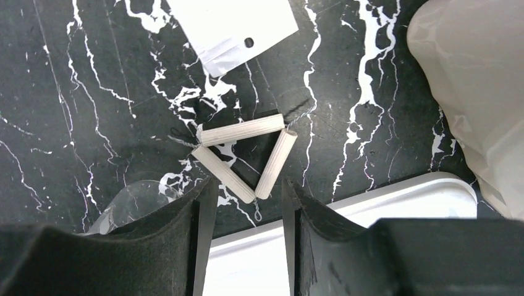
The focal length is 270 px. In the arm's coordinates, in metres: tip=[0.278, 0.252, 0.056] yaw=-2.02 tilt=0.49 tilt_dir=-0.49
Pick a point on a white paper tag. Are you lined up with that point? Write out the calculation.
White paper tag: at (219, 23)
Going straight down, the gripper lands at: (249, 152)
Offset right in the image: about -0.015 m
Offset up in the image: about 0.083 m
Image right, in the arm's axes = (cos(yaw), sin(yaw)) = (cos(-2.02), sin(-2.02)) = (-0.434, -0.901)
Image up, in the arm's axes = (-sin(yaw), cos(yaw)) = (0.901, -0.434)
Move = offset right * image right + offset up * image up = -0.015 * (-0.434, -0.901) + 0.083 * (0.901, -0.434) = (0.081, -0.023) m
Target = tip + move = (0.278, 0.252) + (0.081, -0.023) = (0.359, 0.229) m
Length of the move = sqrt(0.081^2 + (-0.023)^2) = 0.084 m
Lined up (within 0.02 m)? 0.084 >= 0.02, so no
